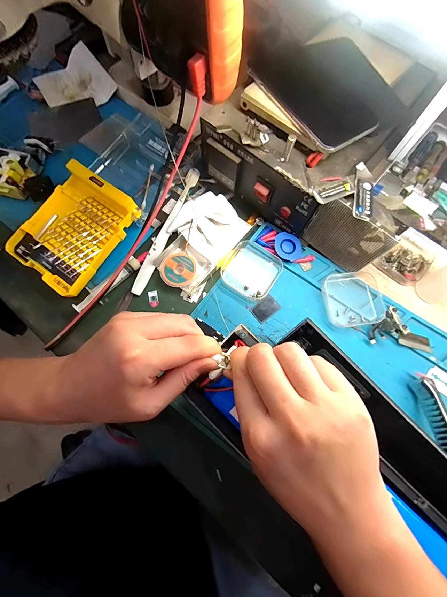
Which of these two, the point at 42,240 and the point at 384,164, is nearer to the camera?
the point at 42,240

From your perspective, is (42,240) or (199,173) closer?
(42,240)

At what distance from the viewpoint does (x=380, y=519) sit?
0.148 meters

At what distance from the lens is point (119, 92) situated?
0.381 meters

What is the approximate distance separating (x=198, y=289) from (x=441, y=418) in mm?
283

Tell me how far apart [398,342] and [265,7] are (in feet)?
1.350

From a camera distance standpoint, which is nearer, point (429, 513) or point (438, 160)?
point (429, 513)

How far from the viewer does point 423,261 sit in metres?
0.315

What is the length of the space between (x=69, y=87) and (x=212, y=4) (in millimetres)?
351

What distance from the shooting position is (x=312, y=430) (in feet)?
0.444

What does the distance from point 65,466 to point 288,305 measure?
516 millimetres

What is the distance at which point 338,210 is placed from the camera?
255mm

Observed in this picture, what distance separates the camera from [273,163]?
263 millimetres

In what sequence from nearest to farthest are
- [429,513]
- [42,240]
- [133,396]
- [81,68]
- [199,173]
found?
[133,396], [429,513], [42,240], [199,173], [81,68]

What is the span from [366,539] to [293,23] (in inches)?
19.72

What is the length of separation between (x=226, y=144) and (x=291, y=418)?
0.278m

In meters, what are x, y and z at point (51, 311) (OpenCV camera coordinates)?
(-0.202, 0.016, 0.297)

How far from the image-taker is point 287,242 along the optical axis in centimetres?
31.6

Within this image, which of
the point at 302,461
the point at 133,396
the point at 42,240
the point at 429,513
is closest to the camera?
the point at 302,461

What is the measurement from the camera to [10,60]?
0.696ft

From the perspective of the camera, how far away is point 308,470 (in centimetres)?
13.7

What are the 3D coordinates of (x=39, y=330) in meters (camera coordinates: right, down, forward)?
(-0.209, 0.036, 0.286)

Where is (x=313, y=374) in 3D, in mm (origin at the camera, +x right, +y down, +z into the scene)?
(55, 46, 154)
